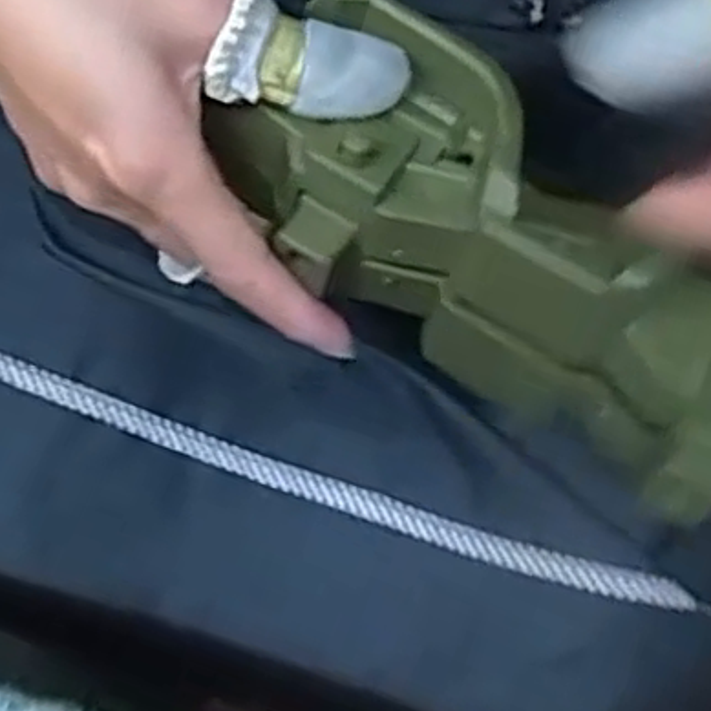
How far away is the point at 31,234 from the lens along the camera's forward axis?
1.249 feet

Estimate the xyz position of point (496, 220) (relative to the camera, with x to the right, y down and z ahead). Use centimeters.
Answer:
(3.4, -3.3, 27.3)

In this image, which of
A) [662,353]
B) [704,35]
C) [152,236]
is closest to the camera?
[704,35]

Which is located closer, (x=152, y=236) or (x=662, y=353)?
(x=662, y=353)

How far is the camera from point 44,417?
387 mm

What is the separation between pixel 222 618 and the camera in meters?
0.39

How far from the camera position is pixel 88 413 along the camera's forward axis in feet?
1.28

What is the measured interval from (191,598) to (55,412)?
7.8cm

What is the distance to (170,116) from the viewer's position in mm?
266

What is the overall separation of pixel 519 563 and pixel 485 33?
0.17m

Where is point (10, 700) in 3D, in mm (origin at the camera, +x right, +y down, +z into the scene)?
(-75, 75, 255)

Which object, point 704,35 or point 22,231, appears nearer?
point 704,35

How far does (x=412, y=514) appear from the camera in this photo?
0.39m

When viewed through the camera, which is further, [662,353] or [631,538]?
[631,538]

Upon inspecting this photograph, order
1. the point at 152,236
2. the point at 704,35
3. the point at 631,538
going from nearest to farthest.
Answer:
the point at 704,35, the point at 152,236, the point at 631,538

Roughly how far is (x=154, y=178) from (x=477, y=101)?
89mm

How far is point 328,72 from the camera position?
27.7 centimetres

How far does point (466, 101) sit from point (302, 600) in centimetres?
18.2

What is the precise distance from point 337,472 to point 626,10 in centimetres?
21.4

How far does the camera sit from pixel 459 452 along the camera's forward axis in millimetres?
383

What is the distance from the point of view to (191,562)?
39.1 cm

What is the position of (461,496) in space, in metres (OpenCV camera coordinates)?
(0.036, 0.047, 0.384)

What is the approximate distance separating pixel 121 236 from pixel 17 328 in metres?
0.05
